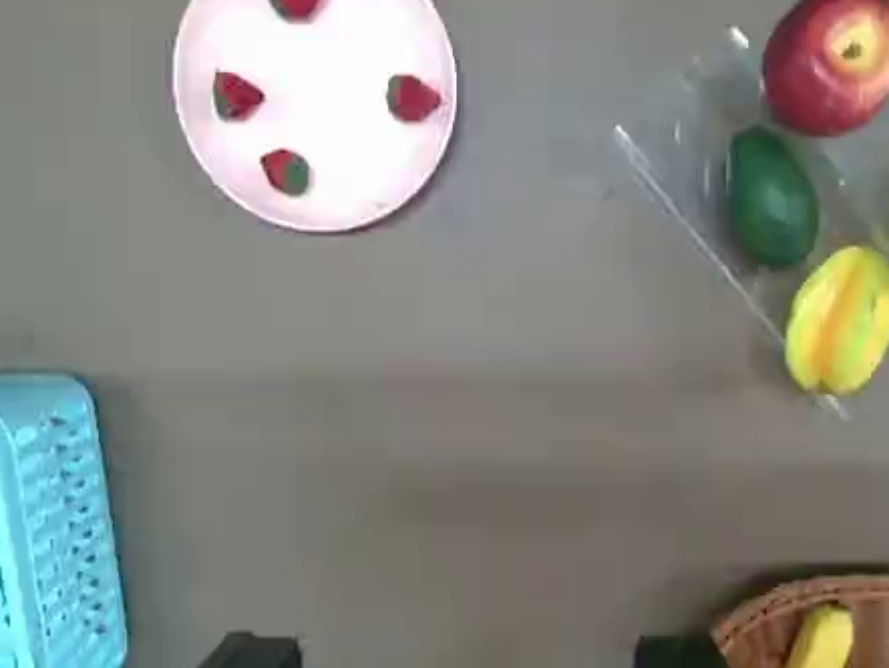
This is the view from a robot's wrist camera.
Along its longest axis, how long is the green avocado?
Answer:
3.6 in
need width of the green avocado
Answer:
2.4 in
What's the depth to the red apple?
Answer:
16.5 in
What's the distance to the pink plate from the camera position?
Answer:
22.0 in
